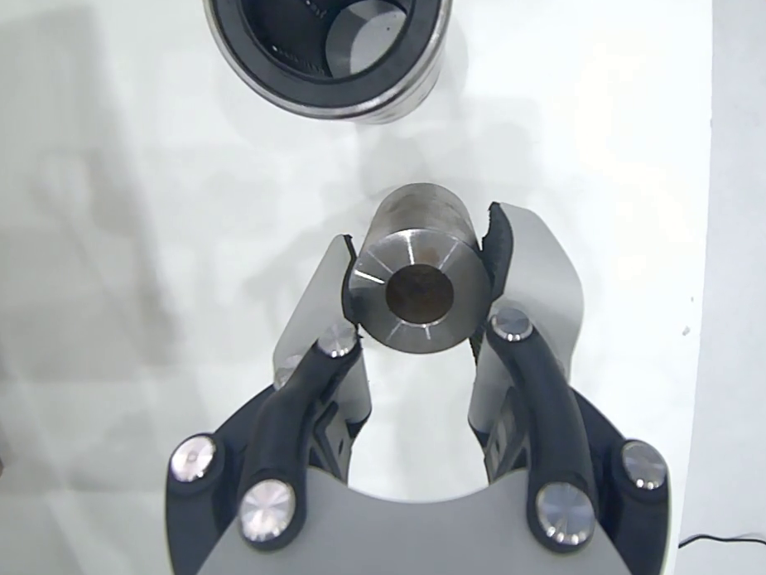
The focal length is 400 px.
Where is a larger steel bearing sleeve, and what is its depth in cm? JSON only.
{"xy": [324, 36], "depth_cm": 14.1}
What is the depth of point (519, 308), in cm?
8.5
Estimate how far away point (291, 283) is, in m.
0.17
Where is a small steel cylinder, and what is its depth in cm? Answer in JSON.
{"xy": [415, 289], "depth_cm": 9.5}
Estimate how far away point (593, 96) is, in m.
0.14
